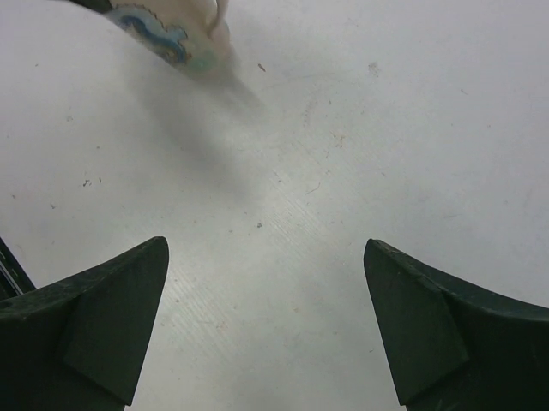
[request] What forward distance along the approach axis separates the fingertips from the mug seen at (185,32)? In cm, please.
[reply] 22.6 cm
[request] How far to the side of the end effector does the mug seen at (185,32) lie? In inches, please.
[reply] 2.9 in left
